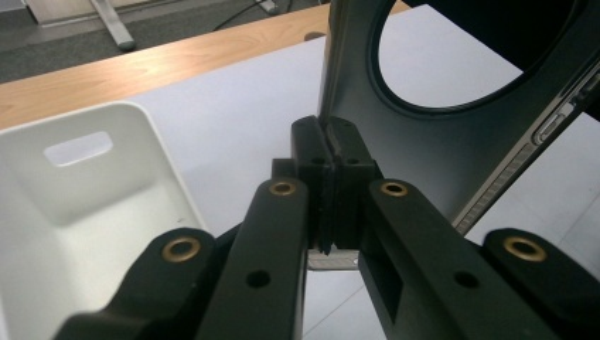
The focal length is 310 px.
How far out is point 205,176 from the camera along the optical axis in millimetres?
294

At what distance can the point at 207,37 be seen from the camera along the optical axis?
449 mm

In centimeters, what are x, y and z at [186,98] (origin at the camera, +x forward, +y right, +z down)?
(34.5, -12.7, -8.0)

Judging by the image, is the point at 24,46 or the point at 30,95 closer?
the point at 30,95

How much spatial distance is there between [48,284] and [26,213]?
0.165 feet

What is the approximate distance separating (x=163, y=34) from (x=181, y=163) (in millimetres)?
1356

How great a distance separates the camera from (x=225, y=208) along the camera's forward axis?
0.278 m

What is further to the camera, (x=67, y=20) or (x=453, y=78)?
(x=67, y=20)

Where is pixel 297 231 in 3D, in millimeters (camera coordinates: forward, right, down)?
(66, 0, 13)

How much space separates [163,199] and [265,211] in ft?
0.741

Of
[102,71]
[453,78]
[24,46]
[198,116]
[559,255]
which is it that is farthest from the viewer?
[24,46]

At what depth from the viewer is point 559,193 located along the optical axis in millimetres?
362

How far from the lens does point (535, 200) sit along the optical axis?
1.144 feet

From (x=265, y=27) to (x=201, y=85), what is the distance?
0.188m

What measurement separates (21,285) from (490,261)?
0.223 m

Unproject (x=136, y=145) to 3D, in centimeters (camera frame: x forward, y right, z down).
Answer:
(23.8, -12.6, -1.9)

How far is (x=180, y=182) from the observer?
0.181m

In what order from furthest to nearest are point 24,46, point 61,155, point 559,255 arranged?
point 24,46
point 61,155
point 559,255

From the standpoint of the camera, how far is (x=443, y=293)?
50mm

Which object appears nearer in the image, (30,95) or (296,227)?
(296,227)

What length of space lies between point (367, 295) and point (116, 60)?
404 millimetres

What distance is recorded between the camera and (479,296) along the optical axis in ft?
0.162

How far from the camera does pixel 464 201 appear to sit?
16.8 centimetres
